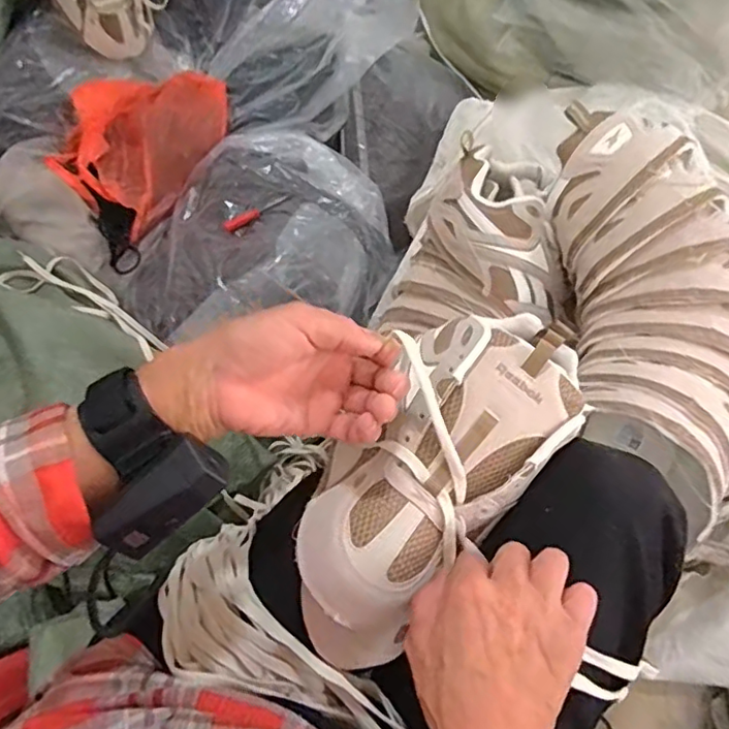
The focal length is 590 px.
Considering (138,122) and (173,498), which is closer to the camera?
(173,498)

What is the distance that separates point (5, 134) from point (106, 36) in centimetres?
20.5

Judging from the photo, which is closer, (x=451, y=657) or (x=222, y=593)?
(x=451, y=657)

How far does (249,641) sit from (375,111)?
2.429 ft

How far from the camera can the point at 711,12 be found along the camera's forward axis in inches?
32.31

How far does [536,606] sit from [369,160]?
70.3 cm

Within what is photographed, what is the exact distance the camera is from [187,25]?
903 millimetres

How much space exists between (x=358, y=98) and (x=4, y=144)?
0.51 m

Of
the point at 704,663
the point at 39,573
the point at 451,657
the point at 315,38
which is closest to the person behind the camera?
the point at 451,657

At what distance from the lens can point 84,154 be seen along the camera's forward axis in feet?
2.72

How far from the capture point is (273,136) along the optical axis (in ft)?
2.67

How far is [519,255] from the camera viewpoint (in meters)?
0.56

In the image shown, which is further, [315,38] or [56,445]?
[315,38]

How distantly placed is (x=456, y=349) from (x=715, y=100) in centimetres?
76.4

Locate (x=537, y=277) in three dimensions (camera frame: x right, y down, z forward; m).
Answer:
(0.167, -0.084, 0.574)

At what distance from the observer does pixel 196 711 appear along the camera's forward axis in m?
0.35

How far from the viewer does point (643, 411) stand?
1.498 ft

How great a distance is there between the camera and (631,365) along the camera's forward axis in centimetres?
49.4

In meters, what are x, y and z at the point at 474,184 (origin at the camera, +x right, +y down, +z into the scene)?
(0.104, -0.170, 0.560)

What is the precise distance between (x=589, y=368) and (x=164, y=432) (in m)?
0.36

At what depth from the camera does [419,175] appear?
0.86 meters

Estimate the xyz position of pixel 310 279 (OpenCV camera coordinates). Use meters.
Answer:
(-0.069, -0.108, 0.751)

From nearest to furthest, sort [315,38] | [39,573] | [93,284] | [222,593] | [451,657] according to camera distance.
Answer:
[451,657]
[39,573]
[222,593]
[93,284]
[315,38]
